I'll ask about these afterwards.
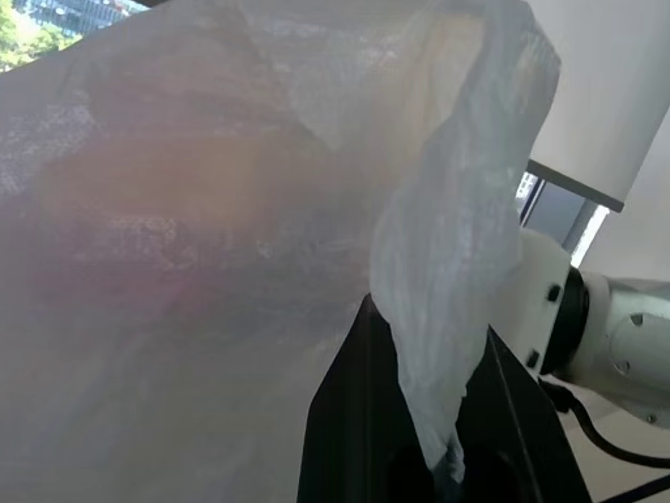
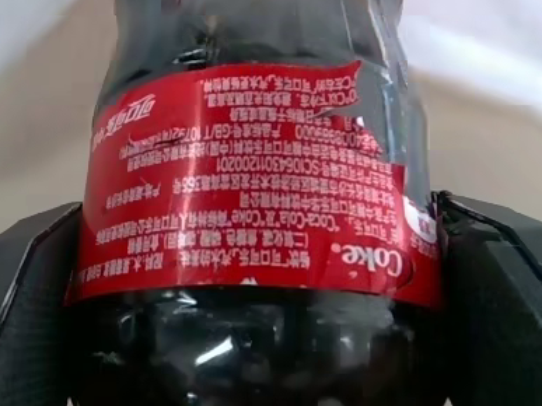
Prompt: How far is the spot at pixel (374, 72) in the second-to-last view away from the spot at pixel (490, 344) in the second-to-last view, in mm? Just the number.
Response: 72

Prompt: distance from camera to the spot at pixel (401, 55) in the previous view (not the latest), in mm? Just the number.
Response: 114

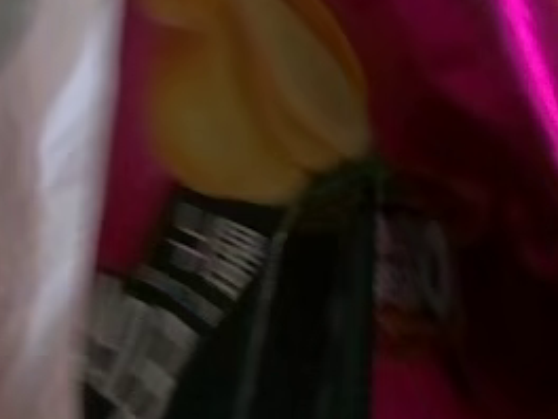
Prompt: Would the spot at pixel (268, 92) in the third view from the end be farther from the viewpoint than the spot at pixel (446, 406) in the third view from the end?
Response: yes

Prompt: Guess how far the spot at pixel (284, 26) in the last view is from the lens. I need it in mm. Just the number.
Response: 117

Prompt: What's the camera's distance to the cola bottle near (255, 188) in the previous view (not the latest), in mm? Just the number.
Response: 70

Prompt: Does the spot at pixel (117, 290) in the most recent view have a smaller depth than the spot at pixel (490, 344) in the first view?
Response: no

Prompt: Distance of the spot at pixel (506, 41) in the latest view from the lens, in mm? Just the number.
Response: 71

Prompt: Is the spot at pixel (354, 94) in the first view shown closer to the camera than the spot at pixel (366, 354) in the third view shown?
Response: no

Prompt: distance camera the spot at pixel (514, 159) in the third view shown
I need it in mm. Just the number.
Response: 75

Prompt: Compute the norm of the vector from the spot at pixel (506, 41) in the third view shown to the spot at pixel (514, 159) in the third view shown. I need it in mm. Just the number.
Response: 11

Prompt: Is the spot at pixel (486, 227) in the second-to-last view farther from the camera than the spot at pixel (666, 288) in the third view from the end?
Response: no

